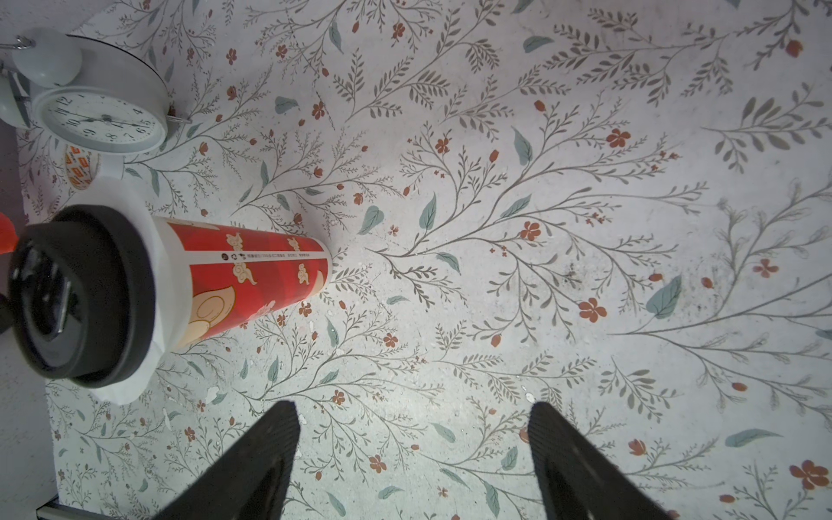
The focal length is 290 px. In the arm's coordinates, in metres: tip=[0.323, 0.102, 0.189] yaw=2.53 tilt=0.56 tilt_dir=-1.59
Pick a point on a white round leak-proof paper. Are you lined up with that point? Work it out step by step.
White round leak-proof paper: pixel (130, 205)
Where the gripper would land: (479, 314)
Error right in the image ≈ -0.158 m
Error up in the image ≈ 0.072 m
Image right, in the arm's axes = (cos(yaw), sin(yaw)) = (cos(2.53), sin(2.53)) = (-0.819, 0.574)
Image up, in the arm's axes = (-sin(yaw), cos(yaw)) = (-0.574, -0.819)
Move = error right × image right + error up × image up = -0.158 × (-0.819, 0.574) + 0.072 × (-0.574, -0.819) = (0.088, -0.150) m
Target = tip + move = (0.323, 0.102) + (0.088, -0.150) = (0.411, -0.048) m
Distance to move = √(0.088² + (-0.150)²) = 0.174 m
Lined up (within 0.02 m)? 0.174 ≥ 0.02, so no
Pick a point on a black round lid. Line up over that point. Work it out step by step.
Black round lid: pixel (121, 288)
Where the gripper would land: (479, 314)
Error right in the image ≈ -0.150 m
Error up in the image ≈ 0.033 m
Image right, in the arm's axes = (cos(yaw), sin(yaw)) = (cos(2.53), sin(2.53)) = (-0.819, 0.574)
Image up, in the arm's axes = (-sin(yaw), cos(yaw)) = (-0.574, -0.819)
Move = error right × image right + error up × image up = -0.150 × (-0.819, 0.574) + 0.033 × (-0.574, -0.819) = (0.104, -0.113) m
Target = tip + move = (0.323, 0.102) + (0.104, -0.113) = (0.427, -0.011) m
Distance to move = √(0.104² + (-0.113)²) = 0.154 m
Lined up before the move (within 0.02 m)? 0.154 ≥ 0.02, so no
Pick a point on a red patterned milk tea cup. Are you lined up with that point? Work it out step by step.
Red patterned milk tea cup: pixel (251, 274)
Where the gripper would land: (479, 314)
Error right in the image ≈ -0.146 m
Error up in the image ≈ 0.036 m
Image right, in the arm's axes = (cos(yaw), sin(yaw)) = (cos(2.53), sin(2.53)) = (-0.819, 0.574)
Image up, in the arm's axes = (-sin(yaw), cos(yaw)) = (-0.574, -0.819)
Move = error right × image right + error up × image up = -0.146 × (-0.819, 0.574) + 0.036 × (-0.574, -0.819) = (0.099, -0.113) m
Target = tip + move = (0.323, 0.102) + (0.099, -0.113) = (0.422, -0.011) m
Distance to move = √(0.099² + (-0.113)²) = 0.150 m
Lined up (within 0.02 m)? 0.150 ≥ 0.02, so no
